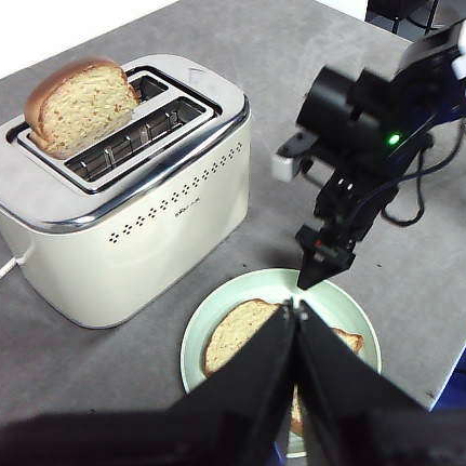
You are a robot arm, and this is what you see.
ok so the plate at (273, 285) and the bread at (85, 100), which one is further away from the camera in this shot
the plate
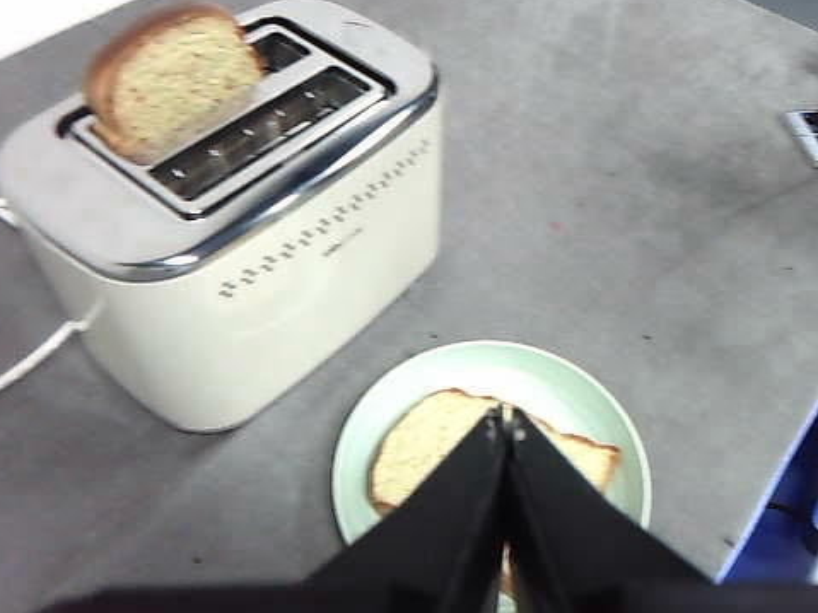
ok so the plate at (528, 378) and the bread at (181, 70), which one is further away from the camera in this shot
the plate
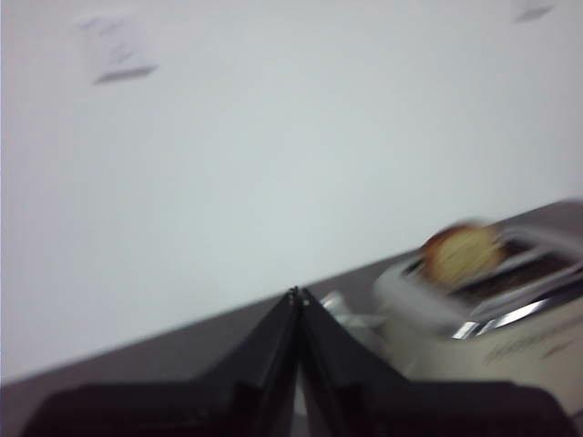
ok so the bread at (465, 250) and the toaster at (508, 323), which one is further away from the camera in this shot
the bread
